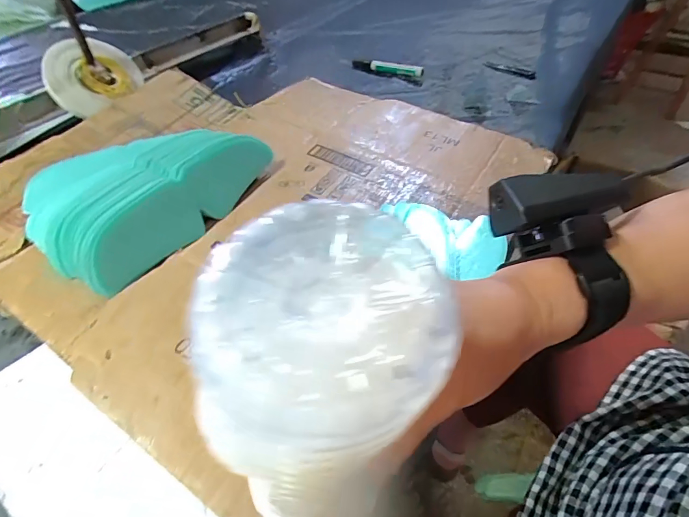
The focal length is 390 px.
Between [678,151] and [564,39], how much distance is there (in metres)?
1.316

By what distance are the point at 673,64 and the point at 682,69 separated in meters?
0.055

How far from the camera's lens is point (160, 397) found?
0.984ft

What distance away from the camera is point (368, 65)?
726 millimetres

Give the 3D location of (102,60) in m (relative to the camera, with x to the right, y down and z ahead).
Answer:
(-0.351, -0.288, 0.568)

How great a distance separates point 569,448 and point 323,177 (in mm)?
405

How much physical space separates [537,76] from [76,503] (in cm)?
79.7

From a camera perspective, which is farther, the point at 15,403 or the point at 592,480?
the point at 592,480

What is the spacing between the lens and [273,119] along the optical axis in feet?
1.848

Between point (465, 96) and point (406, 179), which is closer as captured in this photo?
point (406, 179)

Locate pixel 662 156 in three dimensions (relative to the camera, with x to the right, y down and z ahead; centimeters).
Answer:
(130.6, -41.8, 160.8)

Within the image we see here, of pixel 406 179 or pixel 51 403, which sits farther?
pixel 406 179

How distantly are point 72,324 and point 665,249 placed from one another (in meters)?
0.445

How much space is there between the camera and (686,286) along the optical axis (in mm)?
214

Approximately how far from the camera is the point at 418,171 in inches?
18.67

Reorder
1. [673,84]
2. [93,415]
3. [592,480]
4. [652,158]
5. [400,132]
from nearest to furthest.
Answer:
[93,415], [592,480], [400,132], [652,158], [673,84]

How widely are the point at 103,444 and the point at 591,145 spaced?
6.425 ft

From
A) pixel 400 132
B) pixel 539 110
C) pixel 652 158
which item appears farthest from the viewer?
pixel 652 158

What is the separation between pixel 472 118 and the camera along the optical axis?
0.584m

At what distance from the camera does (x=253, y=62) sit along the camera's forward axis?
0.749 metres

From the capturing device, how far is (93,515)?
256 millimetres

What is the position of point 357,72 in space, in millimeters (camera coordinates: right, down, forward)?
(25, -343, 721)

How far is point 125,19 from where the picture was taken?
1096 millimetres
